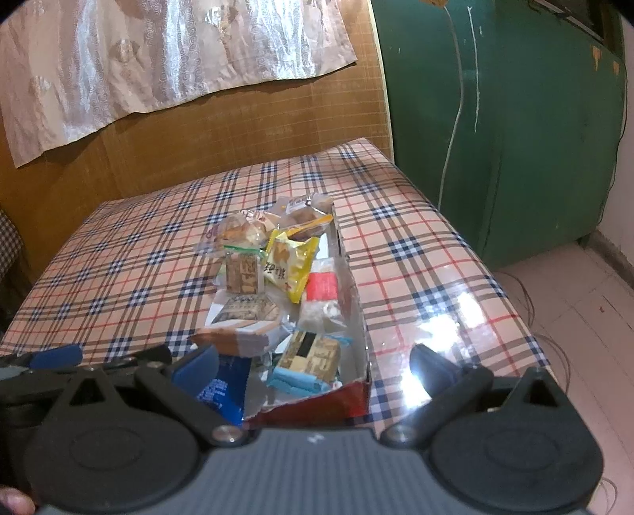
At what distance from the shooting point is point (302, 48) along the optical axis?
0.662 metres

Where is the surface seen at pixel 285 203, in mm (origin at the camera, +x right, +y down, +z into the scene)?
(-40, -106, 411)

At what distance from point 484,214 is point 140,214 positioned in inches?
30.05

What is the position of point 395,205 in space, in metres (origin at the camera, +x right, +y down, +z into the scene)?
(0.122, -0.109, 0.423)

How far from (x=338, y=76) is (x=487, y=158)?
52.0 centimetres

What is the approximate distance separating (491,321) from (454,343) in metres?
0.047

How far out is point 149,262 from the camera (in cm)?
41.9

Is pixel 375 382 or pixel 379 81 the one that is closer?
pixel 375 382

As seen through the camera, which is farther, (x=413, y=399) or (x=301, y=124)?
(x=301, y=124)

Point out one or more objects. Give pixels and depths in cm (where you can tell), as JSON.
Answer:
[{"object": "light-blue-ended packet", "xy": [306, 363]}, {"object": "yellow packet", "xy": [291, 269], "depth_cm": 29.0}, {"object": "red-and-white packet", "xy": [322, 287], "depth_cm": 28.4}, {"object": "shallow foil-lined box", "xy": [358, 317], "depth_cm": 23.9}, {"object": "tan cracker packet", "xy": [242, 273], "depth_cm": 30.7}]

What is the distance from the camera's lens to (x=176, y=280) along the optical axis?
374 mm

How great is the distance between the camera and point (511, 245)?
2.106 feet

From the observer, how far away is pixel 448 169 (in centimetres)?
61.4

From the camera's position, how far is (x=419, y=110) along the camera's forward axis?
2.112 feet

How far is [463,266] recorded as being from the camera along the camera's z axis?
0.304 metres

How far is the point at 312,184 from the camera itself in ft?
1.742

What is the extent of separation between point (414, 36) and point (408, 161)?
387 mm

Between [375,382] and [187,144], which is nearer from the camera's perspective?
[375,382]
